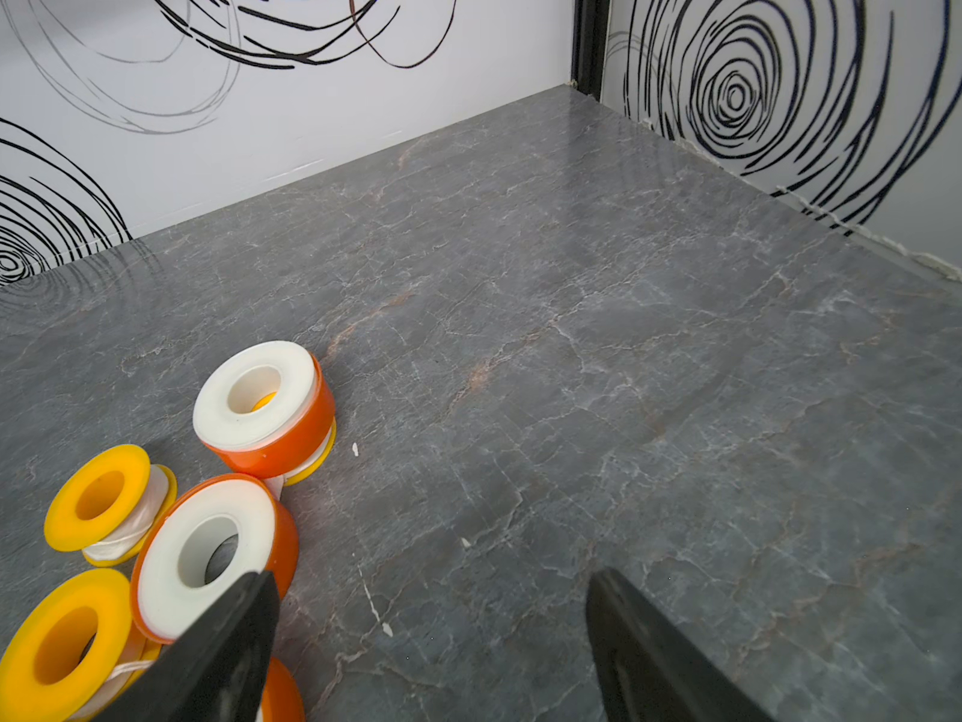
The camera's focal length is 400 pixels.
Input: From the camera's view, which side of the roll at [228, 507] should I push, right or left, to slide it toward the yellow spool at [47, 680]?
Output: right
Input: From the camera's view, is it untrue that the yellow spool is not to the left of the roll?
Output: yes
